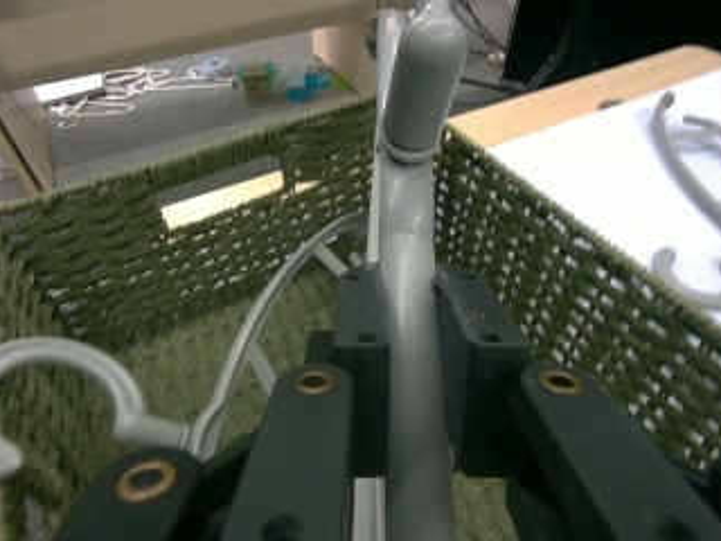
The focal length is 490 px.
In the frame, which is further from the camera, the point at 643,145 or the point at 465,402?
the point at 643,145

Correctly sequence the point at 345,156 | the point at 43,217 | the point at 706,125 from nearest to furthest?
1. the point at 43,217
2. the point at 345,156
3. the point at 706,125

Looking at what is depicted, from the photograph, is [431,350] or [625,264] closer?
[431,350]

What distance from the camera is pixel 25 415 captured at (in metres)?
0.193

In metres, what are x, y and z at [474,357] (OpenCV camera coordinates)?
(0.018, 0.014, 0.078)

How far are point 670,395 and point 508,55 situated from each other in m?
1.663

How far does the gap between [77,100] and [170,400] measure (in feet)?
7.111

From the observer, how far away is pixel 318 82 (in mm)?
2092

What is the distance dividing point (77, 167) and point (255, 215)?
1.683 m

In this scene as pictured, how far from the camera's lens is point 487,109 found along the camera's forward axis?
0.585 metres

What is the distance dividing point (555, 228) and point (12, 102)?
1.816 meters

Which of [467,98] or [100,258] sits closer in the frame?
[100,258]

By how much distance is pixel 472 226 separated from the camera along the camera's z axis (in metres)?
0.305

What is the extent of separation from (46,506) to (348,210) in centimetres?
25.2

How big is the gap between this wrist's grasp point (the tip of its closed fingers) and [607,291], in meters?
0.154

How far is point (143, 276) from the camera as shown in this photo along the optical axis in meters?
0.311

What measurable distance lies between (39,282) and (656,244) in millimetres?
441

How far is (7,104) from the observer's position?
147.4 centimetres

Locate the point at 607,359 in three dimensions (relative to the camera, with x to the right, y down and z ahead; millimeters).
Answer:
(124, 45, 242)

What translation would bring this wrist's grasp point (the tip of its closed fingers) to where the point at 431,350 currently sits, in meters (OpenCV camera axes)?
(0.003, 0.009, -0.015)

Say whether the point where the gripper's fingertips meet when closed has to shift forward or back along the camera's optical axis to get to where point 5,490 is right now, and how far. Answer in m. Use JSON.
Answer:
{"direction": "forward", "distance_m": 0.043}

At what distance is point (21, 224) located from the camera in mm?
254

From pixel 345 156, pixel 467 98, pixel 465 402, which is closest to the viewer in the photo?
pixel 465 402

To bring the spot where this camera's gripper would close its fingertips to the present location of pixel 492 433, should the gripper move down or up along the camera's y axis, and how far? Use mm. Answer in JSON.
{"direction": "down", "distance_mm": 19}

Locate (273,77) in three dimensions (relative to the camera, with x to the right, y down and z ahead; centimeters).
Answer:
(-36.2, -80.6, 204.7)

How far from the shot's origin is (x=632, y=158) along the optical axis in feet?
1.566

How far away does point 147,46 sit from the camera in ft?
4.780
